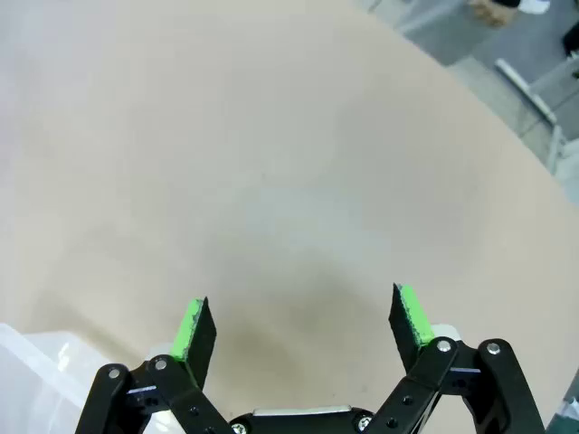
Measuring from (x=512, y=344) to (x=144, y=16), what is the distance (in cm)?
48.7

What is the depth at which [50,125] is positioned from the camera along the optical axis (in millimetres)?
229

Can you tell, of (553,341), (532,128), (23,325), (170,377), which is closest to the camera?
(170,377)

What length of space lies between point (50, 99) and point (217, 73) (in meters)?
0.162

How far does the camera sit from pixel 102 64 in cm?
24.0

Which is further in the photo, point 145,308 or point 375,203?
point 375,203

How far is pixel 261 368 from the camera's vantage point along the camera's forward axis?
0.762 feet

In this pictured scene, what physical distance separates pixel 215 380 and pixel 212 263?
9.0 centimetres

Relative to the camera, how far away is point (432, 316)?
0.833ft

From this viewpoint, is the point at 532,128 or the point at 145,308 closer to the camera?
the point at 145,308

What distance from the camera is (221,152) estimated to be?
246mm

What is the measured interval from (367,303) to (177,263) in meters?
0.148

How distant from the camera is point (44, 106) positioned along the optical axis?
22.9cm

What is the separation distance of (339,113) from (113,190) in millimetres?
193

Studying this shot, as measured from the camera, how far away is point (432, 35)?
2.274ft

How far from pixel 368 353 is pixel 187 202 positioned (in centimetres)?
18.4

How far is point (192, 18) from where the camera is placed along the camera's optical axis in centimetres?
25.4

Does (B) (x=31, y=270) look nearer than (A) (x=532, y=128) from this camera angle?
Yes

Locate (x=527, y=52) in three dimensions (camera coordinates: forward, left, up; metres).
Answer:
(1.284, -1.313, 0.941)

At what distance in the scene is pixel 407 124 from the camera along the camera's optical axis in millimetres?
269

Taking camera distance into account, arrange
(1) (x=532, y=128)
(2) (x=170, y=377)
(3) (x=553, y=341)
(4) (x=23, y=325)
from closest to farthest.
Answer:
(2) (x=170, y=377)
(4) (x=23, y=325)
(3) (x=553, y=341)
(1) (x=532, y=128)

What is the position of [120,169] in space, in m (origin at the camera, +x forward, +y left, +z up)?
(0.234, 0.133, 0.043)

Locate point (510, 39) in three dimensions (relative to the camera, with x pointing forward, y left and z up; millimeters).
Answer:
(1293, -1207, 1007)
